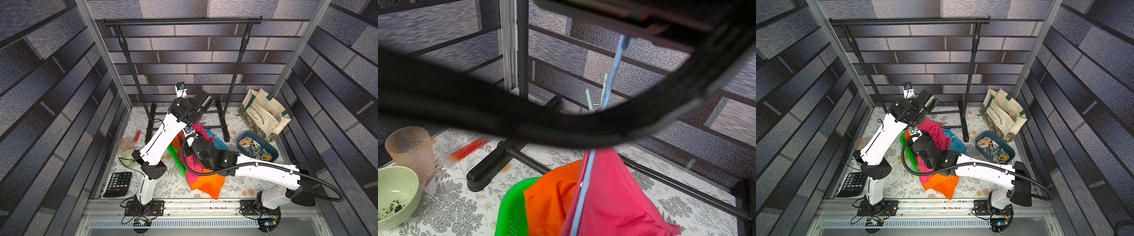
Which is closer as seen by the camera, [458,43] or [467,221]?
[467,221]

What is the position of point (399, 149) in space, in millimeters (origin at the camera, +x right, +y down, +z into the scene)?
(-348, 61, 416)

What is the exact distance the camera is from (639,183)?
1.782 feet

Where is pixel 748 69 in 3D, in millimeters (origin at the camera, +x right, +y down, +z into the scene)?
(374, -91, 485)

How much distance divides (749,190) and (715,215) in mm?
108

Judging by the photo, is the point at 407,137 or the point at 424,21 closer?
the point at 407,137

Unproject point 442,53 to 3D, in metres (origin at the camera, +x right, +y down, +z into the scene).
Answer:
(-0.332, -0.159, 0.564)

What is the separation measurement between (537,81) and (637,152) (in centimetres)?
40.6

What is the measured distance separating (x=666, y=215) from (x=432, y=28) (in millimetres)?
686

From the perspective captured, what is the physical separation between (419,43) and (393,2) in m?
0.091

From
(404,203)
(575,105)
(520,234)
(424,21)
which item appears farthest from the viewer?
(575,105)

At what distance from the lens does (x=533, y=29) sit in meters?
0.699

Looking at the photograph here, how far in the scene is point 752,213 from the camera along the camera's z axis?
19.03 inches

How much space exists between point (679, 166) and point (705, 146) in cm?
8.2

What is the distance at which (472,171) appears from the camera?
0.447 metres

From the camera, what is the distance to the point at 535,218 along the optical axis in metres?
0.344

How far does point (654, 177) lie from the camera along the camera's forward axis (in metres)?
0.545

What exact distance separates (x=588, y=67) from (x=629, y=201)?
0.410m

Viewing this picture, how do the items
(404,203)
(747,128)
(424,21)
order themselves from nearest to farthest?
(404,203), (424,21), (747,128)

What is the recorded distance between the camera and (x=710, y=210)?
1.687 ft

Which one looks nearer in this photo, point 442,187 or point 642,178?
point 442,187

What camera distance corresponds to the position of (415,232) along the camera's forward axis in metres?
0.368

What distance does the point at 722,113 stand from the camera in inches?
21.28
